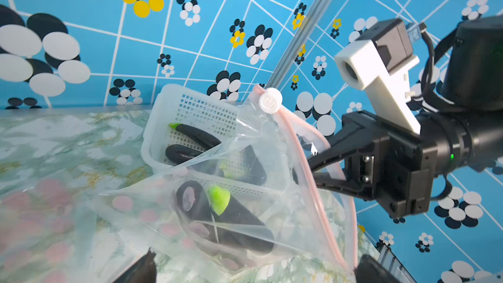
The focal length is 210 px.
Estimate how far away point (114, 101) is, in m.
0.561
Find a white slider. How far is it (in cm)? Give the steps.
Pixel: (270, 100)
Edges: (263, 110), (279, 92)
Size in the image = √((279 - 263)² + (110 - 92)²) = 24 px
Real size ≈ 1.7 cm
Distance from the camera = focal length · real size / size in the image = 210 · 1.7 / 24 = 14.9 cm
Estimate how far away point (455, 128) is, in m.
0.180
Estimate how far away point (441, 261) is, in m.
0.656
